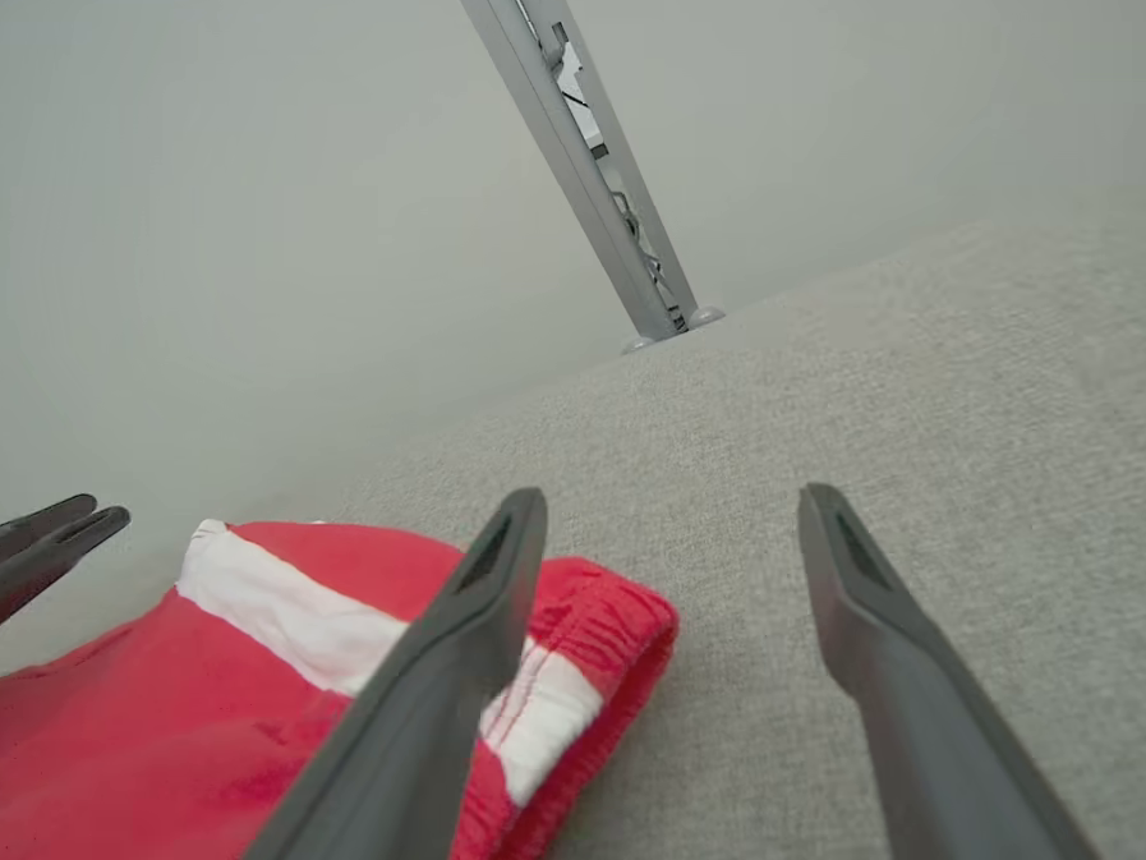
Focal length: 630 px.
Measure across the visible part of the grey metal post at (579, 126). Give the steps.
Actual size ≈ 6.8 cm
Opposite edges: (539, 146), (613, 110)
Size in the image = √((613 − 539)² + (146 − 110)²) = 82 px
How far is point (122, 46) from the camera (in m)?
0.47
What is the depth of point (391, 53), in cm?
48.8
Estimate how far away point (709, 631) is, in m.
0.17
